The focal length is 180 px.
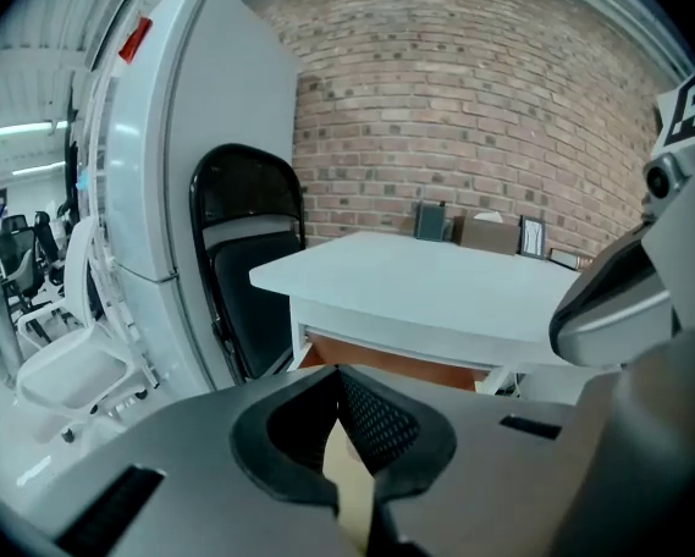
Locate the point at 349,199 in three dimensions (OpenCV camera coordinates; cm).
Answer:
(1.1, -32.5, 72.0)

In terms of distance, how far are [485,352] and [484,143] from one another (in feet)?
2.454

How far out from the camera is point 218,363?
438 millimetres

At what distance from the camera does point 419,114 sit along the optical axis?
52.9 centimetres

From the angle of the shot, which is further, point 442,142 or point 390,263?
point 442,142

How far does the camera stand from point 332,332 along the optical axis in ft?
0.946

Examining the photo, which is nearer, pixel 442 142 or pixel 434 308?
pixel 434 308

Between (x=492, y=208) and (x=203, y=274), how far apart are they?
93.6 centimetres

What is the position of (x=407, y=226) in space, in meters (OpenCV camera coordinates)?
(0.237, -0.204, 0.694)

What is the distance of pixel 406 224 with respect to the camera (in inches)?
27.26

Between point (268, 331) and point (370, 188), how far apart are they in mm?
639

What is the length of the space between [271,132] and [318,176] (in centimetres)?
26.7

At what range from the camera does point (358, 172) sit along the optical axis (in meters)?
0.673

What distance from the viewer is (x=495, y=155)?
0.504m

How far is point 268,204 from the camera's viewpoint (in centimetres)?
49.7

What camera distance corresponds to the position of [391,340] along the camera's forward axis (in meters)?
0.235

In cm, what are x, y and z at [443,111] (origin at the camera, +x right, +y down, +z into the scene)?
(37.0, -62.2, 50.0)

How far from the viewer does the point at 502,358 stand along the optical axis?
0.631 feet

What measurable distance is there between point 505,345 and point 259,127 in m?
0.768

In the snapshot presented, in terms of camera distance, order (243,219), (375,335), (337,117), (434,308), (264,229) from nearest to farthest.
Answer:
(434,308), (375,335), (243,219), (264,229), (337,117)

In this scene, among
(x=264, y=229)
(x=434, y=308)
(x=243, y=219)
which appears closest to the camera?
(x=434, y=308)

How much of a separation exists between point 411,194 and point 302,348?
25.53 inches
